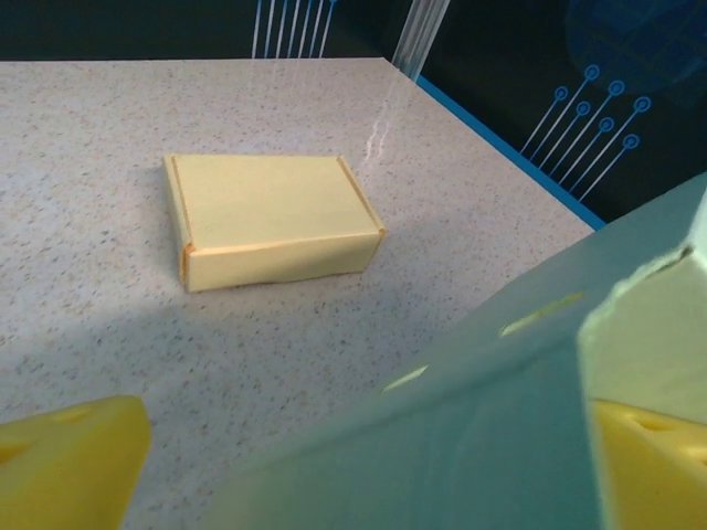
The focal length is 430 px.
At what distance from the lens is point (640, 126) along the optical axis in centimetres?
50.9

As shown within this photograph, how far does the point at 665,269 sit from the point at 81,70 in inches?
21.17

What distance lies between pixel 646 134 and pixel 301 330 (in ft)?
1.572

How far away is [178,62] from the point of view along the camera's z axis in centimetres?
50.7

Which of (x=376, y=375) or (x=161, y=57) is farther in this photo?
(x=161, y=57)

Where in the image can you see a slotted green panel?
(497, 409)

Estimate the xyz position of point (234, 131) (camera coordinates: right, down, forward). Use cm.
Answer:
(-12.4, -13.8, 44.7)

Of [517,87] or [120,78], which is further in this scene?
[517,87]

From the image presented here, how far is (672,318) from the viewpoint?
77mm

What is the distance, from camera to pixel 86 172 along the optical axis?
0.348m

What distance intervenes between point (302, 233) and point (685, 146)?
45.9 centimetres

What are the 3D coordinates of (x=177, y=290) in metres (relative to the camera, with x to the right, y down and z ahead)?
(-0.123, 0.019, 0.300)

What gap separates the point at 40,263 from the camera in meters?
0.282

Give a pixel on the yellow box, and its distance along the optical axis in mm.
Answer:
[270,215], 316 mm

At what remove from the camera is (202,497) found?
22.1 centimetres

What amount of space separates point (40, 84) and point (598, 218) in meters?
0.658

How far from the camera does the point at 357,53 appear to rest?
672mm

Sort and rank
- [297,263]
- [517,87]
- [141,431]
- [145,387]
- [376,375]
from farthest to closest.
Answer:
1. [517,87]
2. [297,263]
3. [376,375]
4. [145,387]
5. [141,431]

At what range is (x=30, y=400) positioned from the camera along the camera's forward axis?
0.228 meters
